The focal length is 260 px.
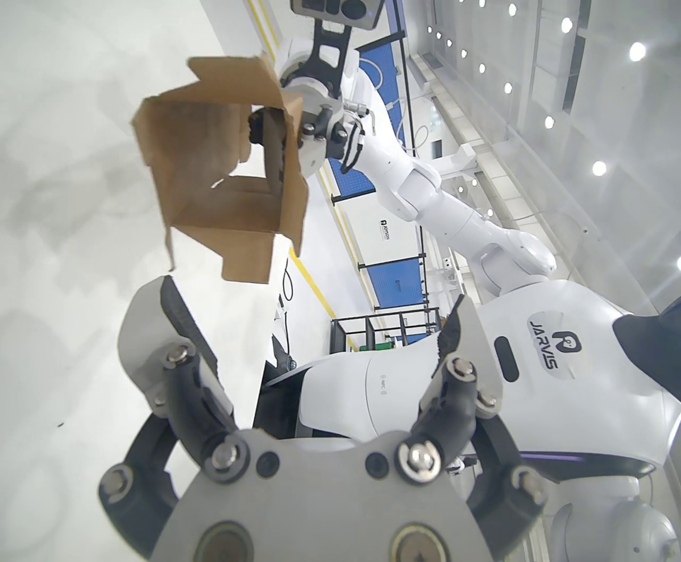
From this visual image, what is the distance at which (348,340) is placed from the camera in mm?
3066

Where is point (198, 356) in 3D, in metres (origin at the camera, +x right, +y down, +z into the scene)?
(-0.042, 0.024, 0.084)

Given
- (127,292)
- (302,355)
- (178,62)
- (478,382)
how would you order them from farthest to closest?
(302,355) → (178,62) → (127,292) → (478,382)

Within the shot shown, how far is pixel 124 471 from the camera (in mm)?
63

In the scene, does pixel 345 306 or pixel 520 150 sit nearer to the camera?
pixel 345 306

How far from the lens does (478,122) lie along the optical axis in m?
4.766

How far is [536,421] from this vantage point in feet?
1.040

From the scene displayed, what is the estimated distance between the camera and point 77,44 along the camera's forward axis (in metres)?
0.216

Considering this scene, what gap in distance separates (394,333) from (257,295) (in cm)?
328.8

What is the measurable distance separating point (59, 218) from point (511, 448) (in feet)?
1.061

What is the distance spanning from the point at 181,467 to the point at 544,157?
206.56 inches

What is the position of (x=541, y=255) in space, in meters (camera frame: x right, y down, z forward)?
(0.416, -0.057, 0.472)

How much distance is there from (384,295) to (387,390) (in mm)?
3975

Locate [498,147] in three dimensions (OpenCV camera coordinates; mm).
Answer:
(3075, -2457, 4350)

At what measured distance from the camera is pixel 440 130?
201.88 inches

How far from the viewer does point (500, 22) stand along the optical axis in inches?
137.65

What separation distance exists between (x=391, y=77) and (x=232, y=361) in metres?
3.063

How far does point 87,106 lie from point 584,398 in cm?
64.1

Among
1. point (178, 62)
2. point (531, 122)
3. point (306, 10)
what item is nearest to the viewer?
point (306, 10)

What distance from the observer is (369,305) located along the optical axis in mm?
4500

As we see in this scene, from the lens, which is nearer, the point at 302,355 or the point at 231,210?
the point at 231,210

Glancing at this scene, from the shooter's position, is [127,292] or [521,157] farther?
[521,157]

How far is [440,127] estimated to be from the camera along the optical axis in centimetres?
511.9
